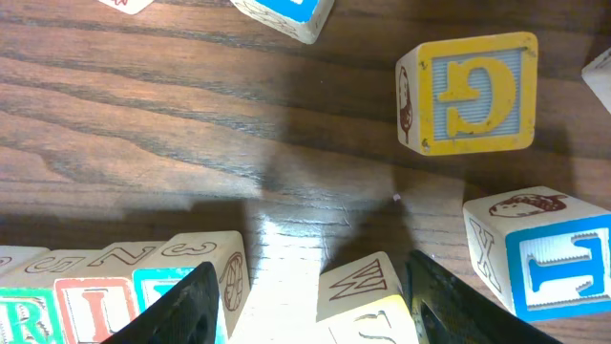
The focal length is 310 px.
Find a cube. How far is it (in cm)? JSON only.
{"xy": [465, 77], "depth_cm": 8.1}
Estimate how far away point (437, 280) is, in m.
0.075
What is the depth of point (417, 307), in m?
0.090
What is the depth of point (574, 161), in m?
0.111
